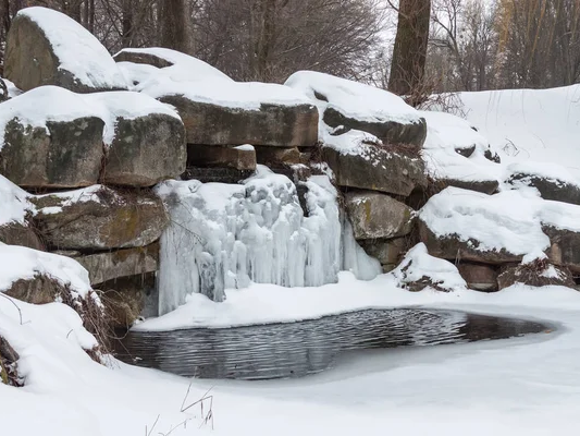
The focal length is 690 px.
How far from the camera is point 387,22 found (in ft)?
54.6

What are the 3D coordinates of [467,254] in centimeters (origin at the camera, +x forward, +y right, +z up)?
(714, 184, -38)

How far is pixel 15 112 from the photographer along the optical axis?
17.1 ft

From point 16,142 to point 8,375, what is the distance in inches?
122

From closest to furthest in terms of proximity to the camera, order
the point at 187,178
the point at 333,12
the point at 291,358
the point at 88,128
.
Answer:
the point at 291,358, the point at 88,128, the point at 187,178, the point at 333,12

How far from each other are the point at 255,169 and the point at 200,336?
2.11 meters

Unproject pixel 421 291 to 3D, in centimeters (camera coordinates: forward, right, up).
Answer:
(701, 134, -75)

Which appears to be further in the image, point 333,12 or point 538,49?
point 538,49

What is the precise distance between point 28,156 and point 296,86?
359cm

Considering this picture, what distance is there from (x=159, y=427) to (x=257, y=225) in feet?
13.4

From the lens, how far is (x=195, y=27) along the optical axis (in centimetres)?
1554

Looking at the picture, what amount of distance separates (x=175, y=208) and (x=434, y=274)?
277cm

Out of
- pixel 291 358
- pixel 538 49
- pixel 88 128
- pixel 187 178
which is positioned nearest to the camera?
pixel 291 358

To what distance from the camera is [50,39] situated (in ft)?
20.3

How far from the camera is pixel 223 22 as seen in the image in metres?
14.9

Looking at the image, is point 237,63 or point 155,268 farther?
point 237,63

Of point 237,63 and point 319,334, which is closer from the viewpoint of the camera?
point 319,334

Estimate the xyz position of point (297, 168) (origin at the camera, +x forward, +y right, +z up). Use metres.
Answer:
(7.12, 0.08, 0.51)

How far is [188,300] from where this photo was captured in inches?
238

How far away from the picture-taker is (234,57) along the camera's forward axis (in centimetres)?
1506

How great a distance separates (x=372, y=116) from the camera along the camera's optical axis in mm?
7536

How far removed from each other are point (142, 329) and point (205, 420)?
291cm

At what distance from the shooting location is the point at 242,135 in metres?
6.71
